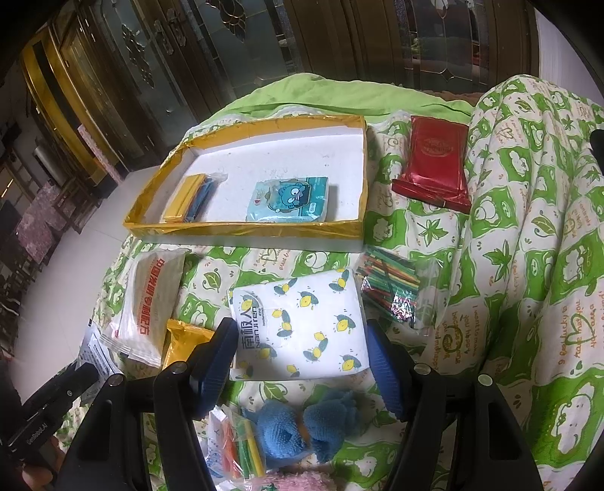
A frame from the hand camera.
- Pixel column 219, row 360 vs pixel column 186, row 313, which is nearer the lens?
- Pixel column 219, row 360.
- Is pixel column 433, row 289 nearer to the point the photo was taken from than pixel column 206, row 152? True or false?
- True.
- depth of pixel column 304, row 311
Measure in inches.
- 4.4 inches.
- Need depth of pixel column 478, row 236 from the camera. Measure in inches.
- 4.7 inches.
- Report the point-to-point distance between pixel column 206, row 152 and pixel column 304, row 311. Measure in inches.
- 13.6 inches.
